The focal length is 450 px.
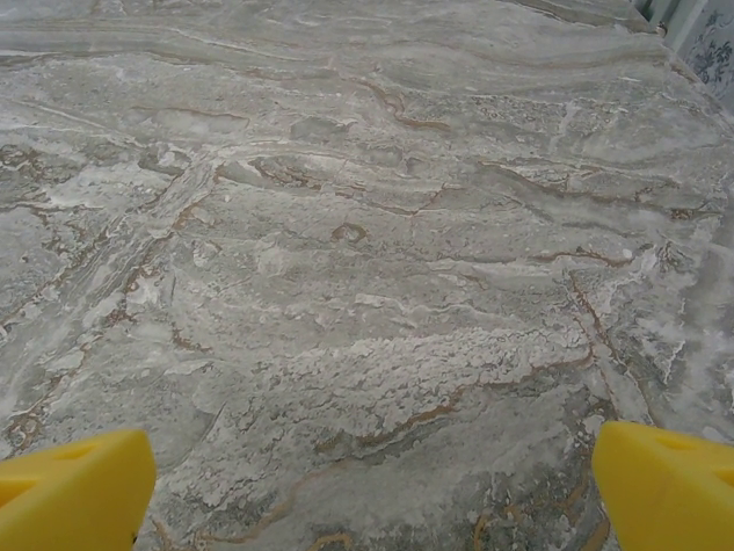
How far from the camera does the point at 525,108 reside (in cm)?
26.6

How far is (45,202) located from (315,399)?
0.526 feet

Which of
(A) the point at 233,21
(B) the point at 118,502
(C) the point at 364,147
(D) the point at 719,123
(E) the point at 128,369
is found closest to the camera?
(B) the point at 118,502

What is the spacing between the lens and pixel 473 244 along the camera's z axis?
7.92 inches

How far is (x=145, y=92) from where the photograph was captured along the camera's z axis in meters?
0.264

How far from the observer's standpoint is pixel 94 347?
16.5 centimetres

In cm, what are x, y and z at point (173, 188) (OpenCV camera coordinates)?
(-9.2, -4.2, 21.6)

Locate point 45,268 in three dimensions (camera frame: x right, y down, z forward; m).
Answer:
(-0.133, -0.003, 0.186)

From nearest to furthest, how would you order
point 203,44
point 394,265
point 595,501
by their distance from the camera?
point 595,501 → point 394,265 → point 203,44

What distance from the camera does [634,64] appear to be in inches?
11.93

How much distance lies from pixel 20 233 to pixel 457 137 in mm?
215

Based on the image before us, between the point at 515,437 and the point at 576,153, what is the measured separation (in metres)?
0.164

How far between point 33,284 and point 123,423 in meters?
0.077

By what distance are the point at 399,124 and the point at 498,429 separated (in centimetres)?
17.2

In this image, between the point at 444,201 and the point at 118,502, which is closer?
the point at 118,502

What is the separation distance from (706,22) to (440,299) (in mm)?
385

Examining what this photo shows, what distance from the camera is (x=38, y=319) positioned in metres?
0.171

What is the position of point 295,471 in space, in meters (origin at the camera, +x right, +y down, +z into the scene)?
(-0.023, 0.062, 0.142)

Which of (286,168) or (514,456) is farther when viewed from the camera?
(286,168)

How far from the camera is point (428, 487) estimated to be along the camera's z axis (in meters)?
0.140

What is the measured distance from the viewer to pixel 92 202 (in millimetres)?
209

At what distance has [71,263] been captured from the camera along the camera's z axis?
0.187m

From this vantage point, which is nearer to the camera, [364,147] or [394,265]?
[394,265]
